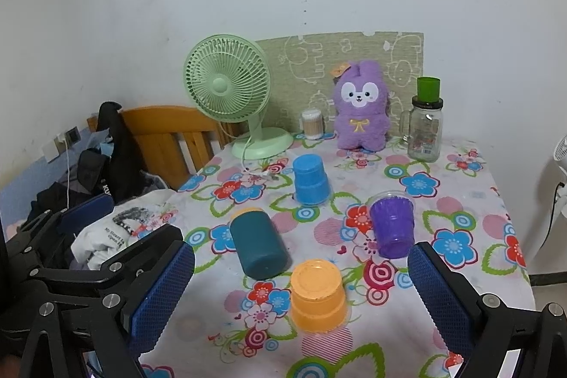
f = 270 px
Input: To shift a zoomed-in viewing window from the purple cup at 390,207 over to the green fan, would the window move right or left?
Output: Left.
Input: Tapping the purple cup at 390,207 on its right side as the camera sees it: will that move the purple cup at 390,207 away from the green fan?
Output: No.
